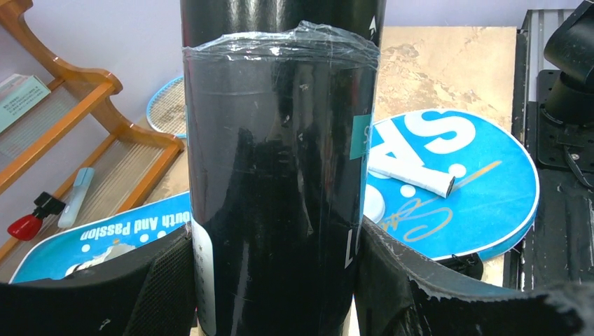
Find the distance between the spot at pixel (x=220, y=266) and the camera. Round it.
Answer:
about 9cm
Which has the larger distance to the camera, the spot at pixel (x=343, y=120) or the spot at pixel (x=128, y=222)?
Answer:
the spot at pixel (x=128, y=222)
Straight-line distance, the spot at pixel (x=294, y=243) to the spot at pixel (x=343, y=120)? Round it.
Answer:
about 4cm
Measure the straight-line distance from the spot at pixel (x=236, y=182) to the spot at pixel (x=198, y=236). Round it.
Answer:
about 3cm
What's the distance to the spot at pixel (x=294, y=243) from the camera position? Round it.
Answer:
about 9cm
